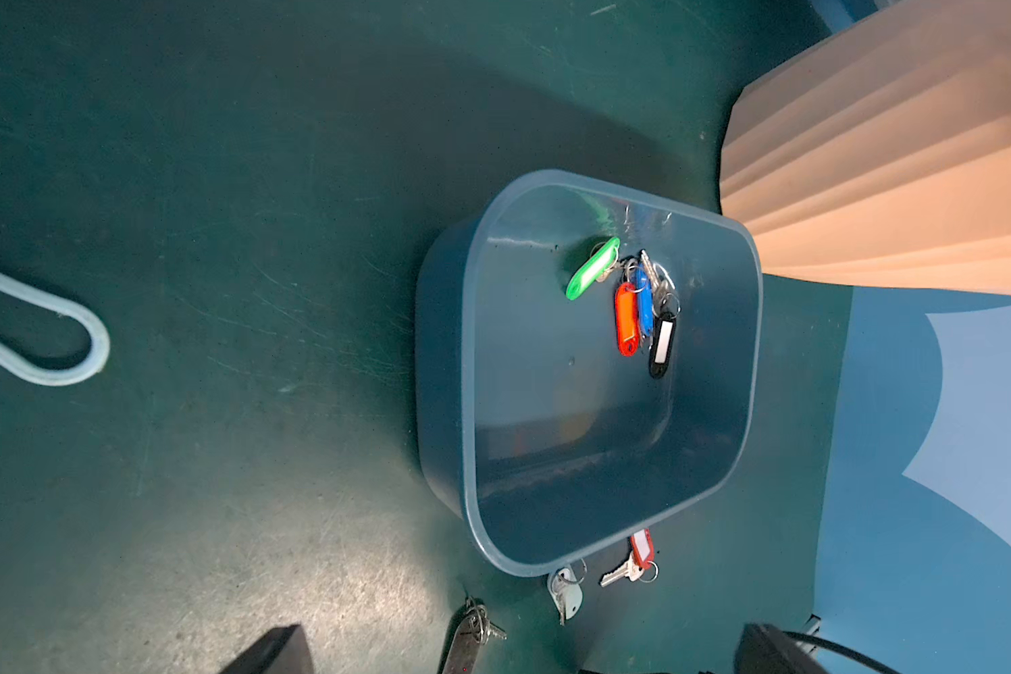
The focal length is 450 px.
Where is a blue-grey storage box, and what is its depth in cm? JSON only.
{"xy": [569, 448], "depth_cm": 29.7}
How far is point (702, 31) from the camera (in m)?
0.333
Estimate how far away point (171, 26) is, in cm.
15.2
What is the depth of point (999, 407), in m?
0.538
